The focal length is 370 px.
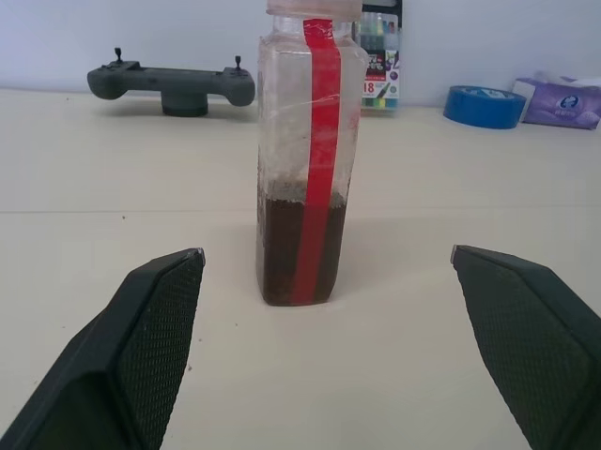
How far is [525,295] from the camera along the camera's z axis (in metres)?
0.073

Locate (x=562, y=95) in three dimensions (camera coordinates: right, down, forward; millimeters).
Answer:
(433, -218, 614)

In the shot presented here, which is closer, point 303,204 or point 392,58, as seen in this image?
point 303,204

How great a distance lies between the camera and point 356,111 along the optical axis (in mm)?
175

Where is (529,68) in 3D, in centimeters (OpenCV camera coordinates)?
(42.9, -29.7, 69.9)

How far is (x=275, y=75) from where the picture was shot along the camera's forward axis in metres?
0.163

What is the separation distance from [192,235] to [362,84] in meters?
0.155

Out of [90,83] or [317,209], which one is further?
[90,83]

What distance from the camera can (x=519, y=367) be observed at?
0.074 metres

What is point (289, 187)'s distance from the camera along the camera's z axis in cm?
18.5

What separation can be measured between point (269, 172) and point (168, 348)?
12.1 centimetres

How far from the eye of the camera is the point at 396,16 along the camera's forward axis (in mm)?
602

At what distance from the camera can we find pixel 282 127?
173mm

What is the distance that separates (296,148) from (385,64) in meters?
0.487

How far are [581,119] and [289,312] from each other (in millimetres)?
679

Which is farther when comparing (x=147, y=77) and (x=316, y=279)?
(x=147, y=77)

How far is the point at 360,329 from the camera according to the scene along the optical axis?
0.642 ft

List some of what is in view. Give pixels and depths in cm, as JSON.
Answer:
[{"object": "drink", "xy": [298, 249], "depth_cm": 19.9}]
